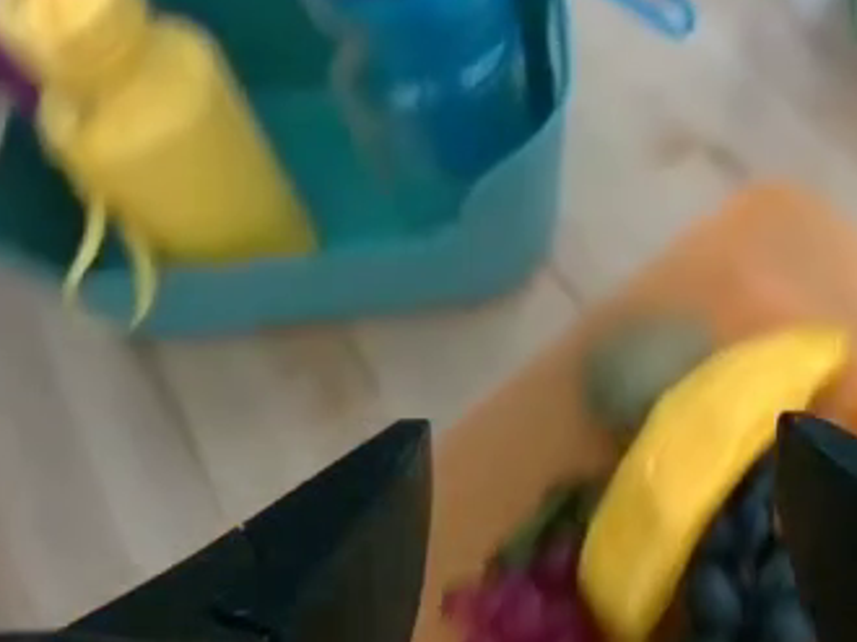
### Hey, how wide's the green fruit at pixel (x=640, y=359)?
About 3.2 centimetres.

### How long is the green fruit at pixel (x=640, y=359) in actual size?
About 5.3 centimetres.

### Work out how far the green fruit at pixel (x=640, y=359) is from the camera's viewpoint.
About 32.3 centimetres.

